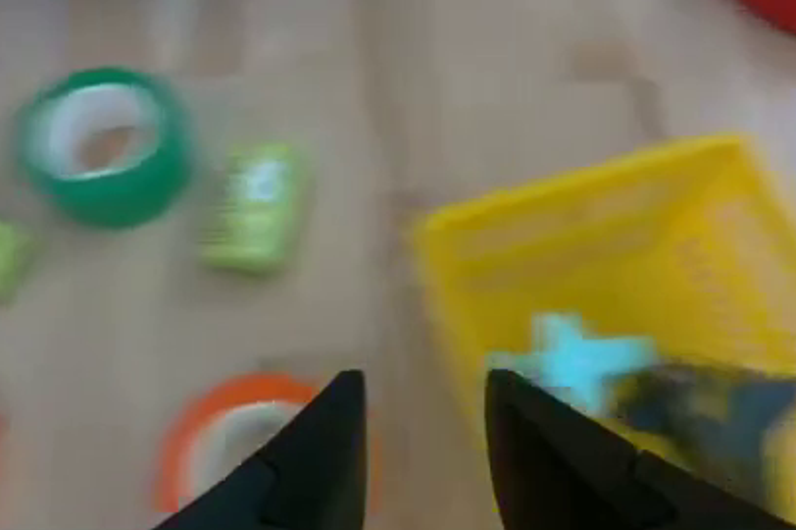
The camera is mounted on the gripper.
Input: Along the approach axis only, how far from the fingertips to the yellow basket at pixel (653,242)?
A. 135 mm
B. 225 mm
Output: A.
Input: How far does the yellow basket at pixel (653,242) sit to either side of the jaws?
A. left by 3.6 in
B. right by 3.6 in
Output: B.
